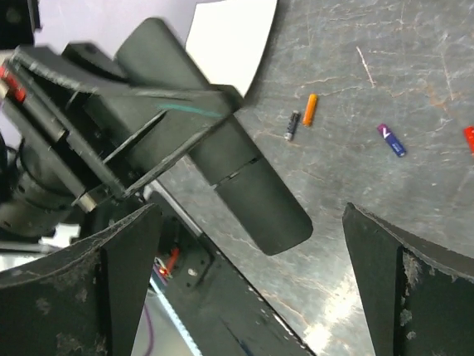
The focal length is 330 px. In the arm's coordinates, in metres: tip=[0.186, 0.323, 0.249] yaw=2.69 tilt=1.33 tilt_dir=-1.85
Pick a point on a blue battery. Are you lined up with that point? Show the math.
Blue battery: at (388, 135)
Spot straight below the gripper: (304, 230)
Gap right in the image ~ 0.024 m
Gap up in the image ~ 0.131 m
Image right, in the arm's axes = (cos(yaw), sin(yaw)) = (cos(2.69), sin(2.69)) = (-0.900, 0.436)
Image up, in the arm's axes = (-sin(yaw), cos(yaw)) = (-0.436, -0.900)
Move = gap right * image right + gap up * image up = 0.024 * (-0.900, 0.436) + 0.131 * (-0.436, -0.900) = (-0.079, -0.107) m
Target = tip + move = (0.186, 0.323) + (-0.079, -0.107) = (0.107, 0.216) m
Length of the move = sqrt((-0.079)**2 + (-0.107)**2) = 0.133 m
Lined up (within 0.02 m)? 0.133 >= 0.02, so no
